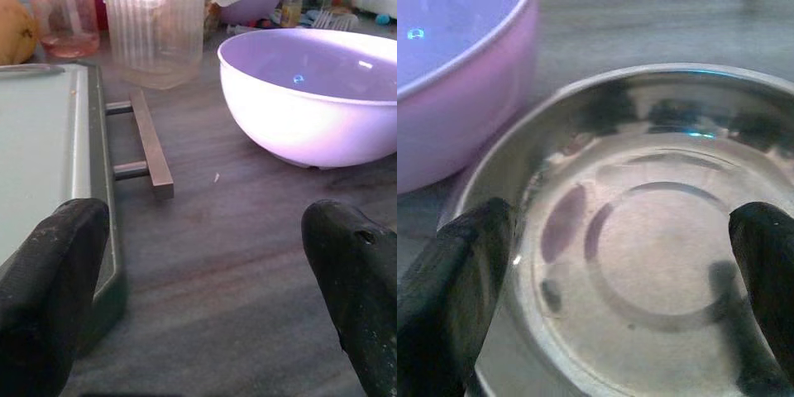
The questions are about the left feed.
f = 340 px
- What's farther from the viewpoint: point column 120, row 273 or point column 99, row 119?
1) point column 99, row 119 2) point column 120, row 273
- 1
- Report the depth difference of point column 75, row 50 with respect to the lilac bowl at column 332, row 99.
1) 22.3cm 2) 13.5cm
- 1
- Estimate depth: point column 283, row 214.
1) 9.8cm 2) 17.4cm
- 2
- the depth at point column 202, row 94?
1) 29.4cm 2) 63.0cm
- 1
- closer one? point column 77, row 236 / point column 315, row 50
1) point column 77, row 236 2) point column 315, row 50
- 1
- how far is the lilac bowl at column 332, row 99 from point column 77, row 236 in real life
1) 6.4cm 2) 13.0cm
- 2
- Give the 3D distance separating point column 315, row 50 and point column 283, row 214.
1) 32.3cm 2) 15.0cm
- 2
